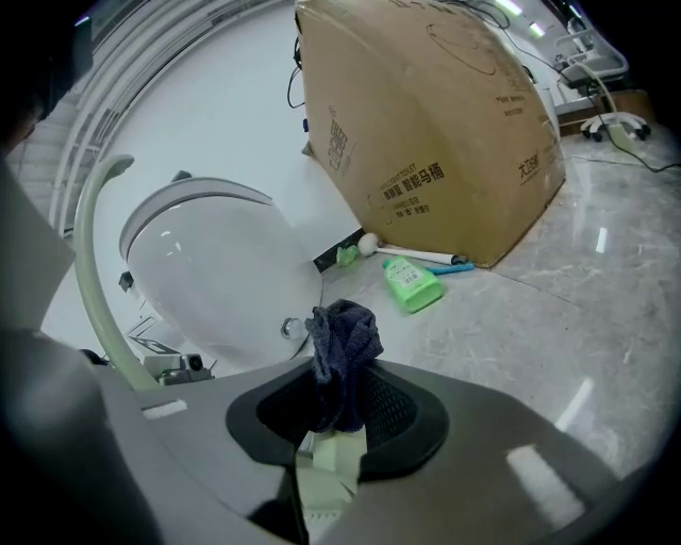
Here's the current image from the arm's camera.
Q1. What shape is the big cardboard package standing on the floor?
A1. It is a box shape with flat sides and straight edges.

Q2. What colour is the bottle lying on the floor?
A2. Bright green.

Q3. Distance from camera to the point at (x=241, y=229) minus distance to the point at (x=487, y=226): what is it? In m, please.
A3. Close to 0.161 m.

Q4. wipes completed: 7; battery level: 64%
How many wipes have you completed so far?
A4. 7 wipes.

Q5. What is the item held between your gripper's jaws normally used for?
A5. It is a cloth, normally used for wiping and drying surfaces.

